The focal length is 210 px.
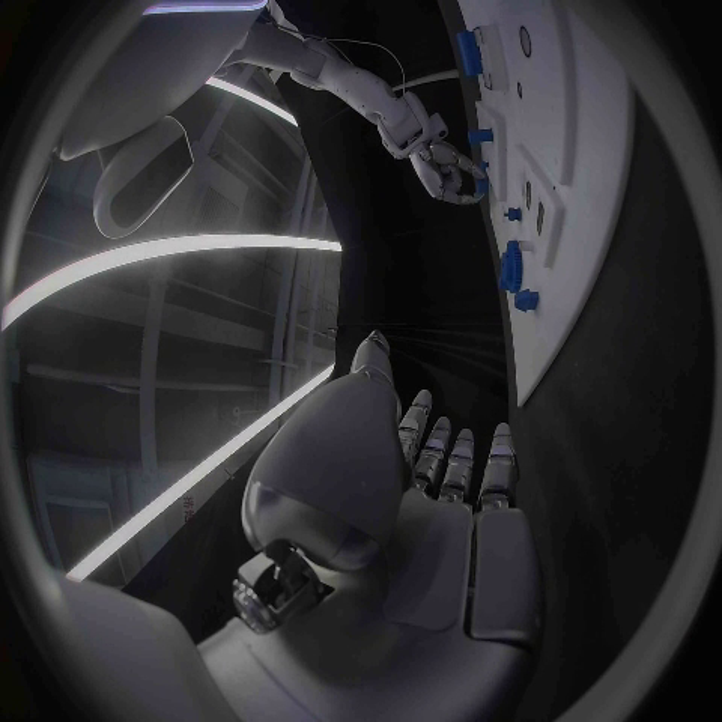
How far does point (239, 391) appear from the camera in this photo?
2.045 meters

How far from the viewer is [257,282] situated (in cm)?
221.0

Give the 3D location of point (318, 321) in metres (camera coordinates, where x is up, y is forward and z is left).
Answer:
(0.461, 2.832, 0.654)

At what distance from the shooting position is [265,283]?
230.2 centimetres

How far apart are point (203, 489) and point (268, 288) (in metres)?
1.962

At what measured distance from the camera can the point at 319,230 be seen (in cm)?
298.6

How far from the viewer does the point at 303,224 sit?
9.021 feet

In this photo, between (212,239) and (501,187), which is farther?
(212,239)

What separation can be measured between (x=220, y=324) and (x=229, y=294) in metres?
0.296

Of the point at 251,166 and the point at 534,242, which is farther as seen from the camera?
the point at 251,166

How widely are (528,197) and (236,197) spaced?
2.823 metres

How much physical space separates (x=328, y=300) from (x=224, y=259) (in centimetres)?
153.2

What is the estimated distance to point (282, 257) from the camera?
2.490 meters

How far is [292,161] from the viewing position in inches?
99.52

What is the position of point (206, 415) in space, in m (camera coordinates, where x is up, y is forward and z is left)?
(-0.437, 1.714, 1.607)

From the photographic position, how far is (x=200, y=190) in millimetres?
1485

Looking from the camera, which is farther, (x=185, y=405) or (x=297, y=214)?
(x=297, y=214)
